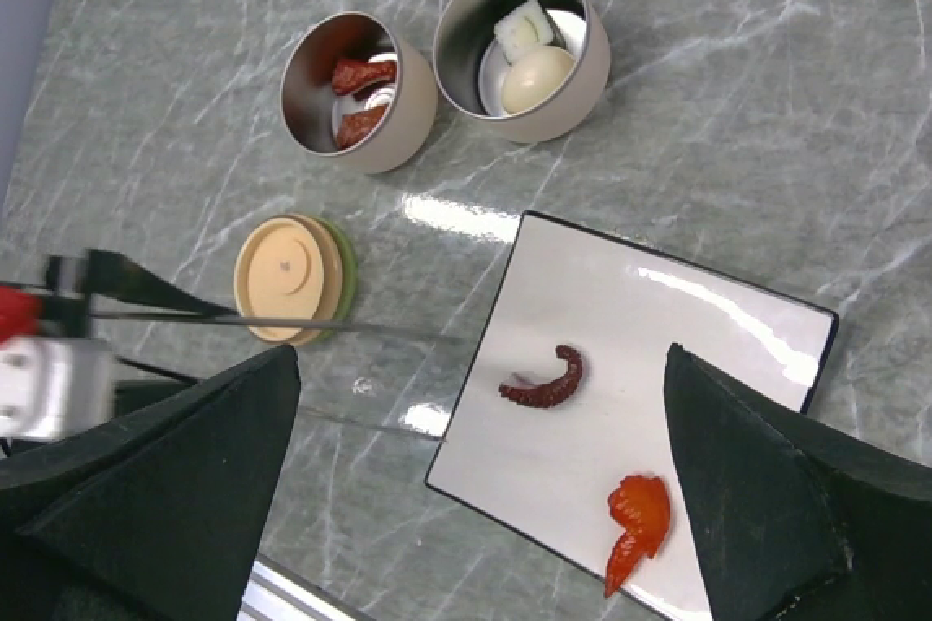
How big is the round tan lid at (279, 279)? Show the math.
Actual span ≈ 8.5 cm
Opposite edges: (279, 217), (279, 316)
Apparent span = 316 - 217 = 99 px
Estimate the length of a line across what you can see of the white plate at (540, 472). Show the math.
Actual span ≈ 21.1 cm
Opposite edges: (569, 559), (684, 262)
Apparent span = √((684 - 569)² + (559 - 262)²) = 318 px
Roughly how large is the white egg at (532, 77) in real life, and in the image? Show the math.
Actual span ≈ 5.6 cm
Opposite edges: (504, 107), (561, 49)
Apparent span = √((561 - 504)² + (107 - 49)²) = 81 px
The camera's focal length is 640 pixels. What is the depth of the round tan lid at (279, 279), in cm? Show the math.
Depth = focal length × actual span / apparent span = 640 × 8.5 / 99 = 54.9 cm
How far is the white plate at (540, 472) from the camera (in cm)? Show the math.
Depth = focal length × actual span / apparent span = 640 × 21.1 / 318 = 42.5 cm
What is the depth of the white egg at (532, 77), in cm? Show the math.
Depth = focal length × actual span / apparent span = 640 × 5.6 / 81 = 44.2 cm
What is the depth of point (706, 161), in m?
0.43
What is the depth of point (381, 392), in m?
0.52
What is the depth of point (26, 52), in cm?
79.5
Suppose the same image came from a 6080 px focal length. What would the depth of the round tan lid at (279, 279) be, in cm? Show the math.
Depth = focal length × actual span / apparent span = 6080 × 8.5 / 99 = 522.0 cm
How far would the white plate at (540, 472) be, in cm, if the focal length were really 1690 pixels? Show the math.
Depth = focal length × actual span / apparent span = 1690 × 21.1 / 318 = 112.1 cm
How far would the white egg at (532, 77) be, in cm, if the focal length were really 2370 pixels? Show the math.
Depth = focal length × actual span / apparent span = 2370 × 5.6 / 81 = 163.9 cm
